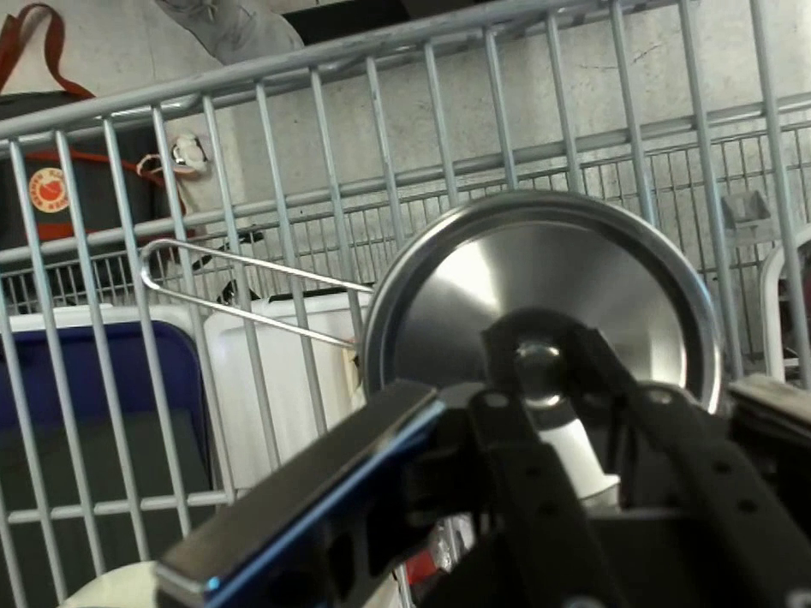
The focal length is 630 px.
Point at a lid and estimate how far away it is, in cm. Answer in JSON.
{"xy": [533, 249], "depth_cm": 18.9}
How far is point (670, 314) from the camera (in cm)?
18.8
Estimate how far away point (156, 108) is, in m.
0.231
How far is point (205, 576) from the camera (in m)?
0.081
